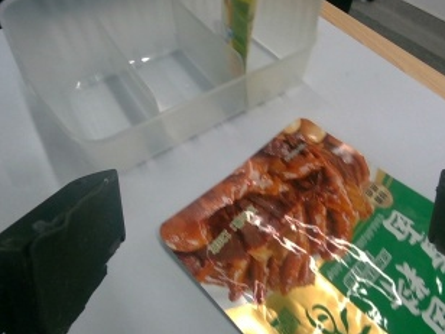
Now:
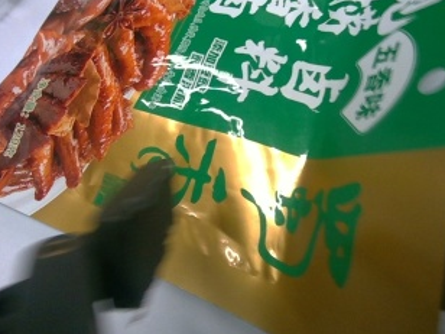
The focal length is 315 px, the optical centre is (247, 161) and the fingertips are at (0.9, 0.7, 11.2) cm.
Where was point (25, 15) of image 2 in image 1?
[233, 132]
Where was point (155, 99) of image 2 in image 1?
[333, 271]
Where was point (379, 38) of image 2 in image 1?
out of view
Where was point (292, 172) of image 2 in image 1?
out of view
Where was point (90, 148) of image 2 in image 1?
[278, 281]
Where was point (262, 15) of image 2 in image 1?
[417, 248]
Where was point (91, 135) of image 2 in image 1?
[282, 273]
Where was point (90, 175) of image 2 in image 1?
[273, 302]
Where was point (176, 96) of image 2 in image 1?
[348, 277]
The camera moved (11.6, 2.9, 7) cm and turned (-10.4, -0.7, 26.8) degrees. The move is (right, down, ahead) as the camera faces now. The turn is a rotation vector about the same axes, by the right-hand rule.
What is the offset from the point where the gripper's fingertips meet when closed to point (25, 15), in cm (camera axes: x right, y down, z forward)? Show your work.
Same point in image 1: (233, 132)
Lens distortion: small
Without the rotation = (233, 132) rotated by (10.4, 0.7, -26.8) degrees = (211, 84)
Parallax in x = 211 - 25 = 186 px
Pixels from centre = 211 - 247 = -36 px
Depth = (focal length * move right - pixels from centre * move ahead) / parallax = (315 * 11.6 - (-36) * 7) / 186 = (3654 - (-252)) / 186 = 3906 / 186 = 21.0 cm
Right of the camera ~ -15.0 cm
Down from the camera ~ -9.9 cm
Offset = (right, down, depth) - fingertips = (-15.0, -9.9, 21.0) - (0.9, 0.7, 11.2) = (-15.9, -10.6, 9.8) cm
Between the fingers? no
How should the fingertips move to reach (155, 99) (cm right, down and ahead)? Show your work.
Same point in image 1: (333, 271)
Lens distortion: small
Without the rotation = (333, 271) rotated by (10.4, 0.7, -26.8) degrees = (361, 163)
Parallax in x = 361 - 155 = 206 px
Pixels from centre = 361 - 247 = 114 px
Depth = (focal length * move right - pixels from centre * move ahead) / parallax = (315 * 11.6 - 114 * 7) / 206 = (3654 - 798) / 206 = 2856 / 206 = 13.9 cm
Right of the camera = (x - centre x) * depth / focal length = (155 - 247) * 13.9 / 315 = -4.1 cm
Down from the camera = (y - centre y) * depth / focal length = (99 - 161) * 13.9 / 315 = -2.7 cm
Offset = (right, down, depth) - fingertips = (-4.1, -2.7, 13.9) - (0.9, 0.7, 11.2) = (-5.0, -3.4, 2.7) cm
Between the fingers? no
